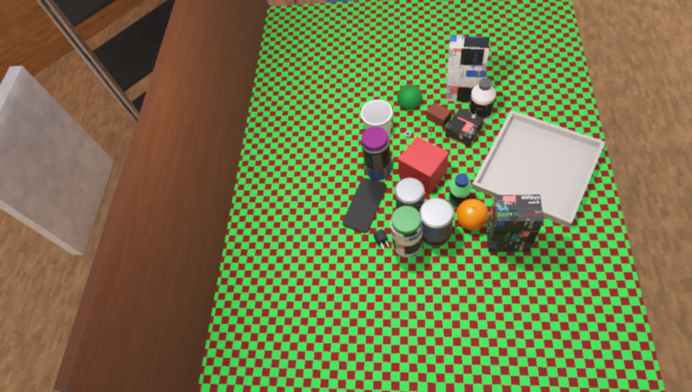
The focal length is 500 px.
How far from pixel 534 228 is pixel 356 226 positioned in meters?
0.41

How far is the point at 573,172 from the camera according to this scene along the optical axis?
1.22 meters

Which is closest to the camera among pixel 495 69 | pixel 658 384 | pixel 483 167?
pixel 658 384

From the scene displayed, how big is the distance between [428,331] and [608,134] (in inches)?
64.14

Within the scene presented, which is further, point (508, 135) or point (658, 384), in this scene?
point (508, 135)

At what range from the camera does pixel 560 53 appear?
1407 millimetres

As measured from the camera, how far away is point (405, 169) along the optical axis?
47.95 inches

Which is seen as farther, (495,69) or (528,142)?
(495,69)

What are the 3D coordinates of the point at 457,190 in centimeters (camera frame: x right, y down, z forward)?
(25.5, -1.2, 114.8)

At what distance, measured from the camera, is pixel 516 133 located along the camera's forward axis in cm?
129.4

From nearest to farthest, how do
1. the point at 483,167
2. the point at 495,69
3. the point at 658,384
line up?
1. the point at 658,384
2. the point at 483,167
3. the point at 495,69

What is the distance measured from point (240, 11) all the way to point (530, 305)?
1064 millimetres

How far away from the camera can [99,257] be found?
775mm

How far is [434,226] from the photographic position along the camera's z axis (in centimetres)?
108.2

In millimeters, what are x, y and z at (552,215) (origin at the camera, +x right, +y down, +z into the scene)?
(472, 44, 1151)

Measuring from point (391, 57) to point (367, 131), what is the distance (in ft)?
1.33

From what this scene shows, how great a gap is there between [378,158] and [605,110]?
160.3cm

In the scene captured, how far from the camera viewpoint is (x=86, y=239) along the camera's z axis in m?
2.31

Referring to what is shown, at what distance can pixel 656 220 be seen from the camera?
2.02 meters

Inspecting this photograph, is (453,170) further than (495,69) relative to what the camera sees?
No

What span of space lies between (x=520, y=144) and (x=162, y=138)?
854 mm

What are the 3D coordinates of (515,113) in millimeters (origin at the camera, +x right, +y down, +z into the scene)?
(438, -212, 1300)

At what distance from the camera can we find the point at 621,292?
3.511ft
